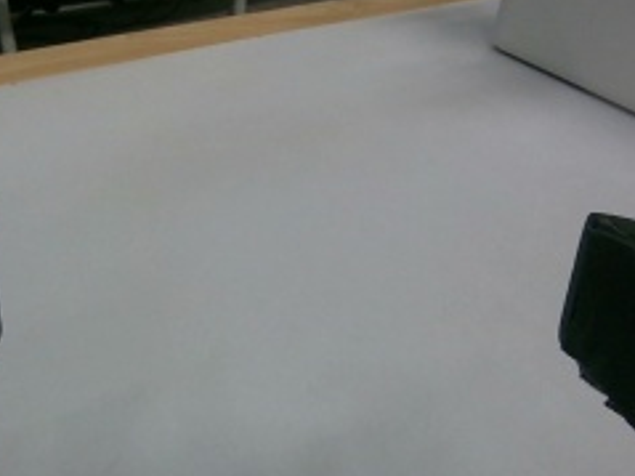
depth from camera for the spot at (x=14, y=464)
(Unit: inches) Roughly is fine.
7 in
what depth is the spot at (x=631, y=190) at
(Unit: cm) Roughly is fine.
36 cm
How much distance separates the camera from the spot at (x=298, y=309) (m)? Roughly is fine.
0.25 m
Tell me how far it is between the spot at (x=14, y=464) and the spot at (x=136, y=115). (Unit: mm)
230 mm
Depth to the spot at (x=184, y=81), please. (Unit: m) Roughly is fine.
0.39 m
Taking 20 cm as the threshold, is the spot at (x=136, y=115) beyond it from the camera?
yes
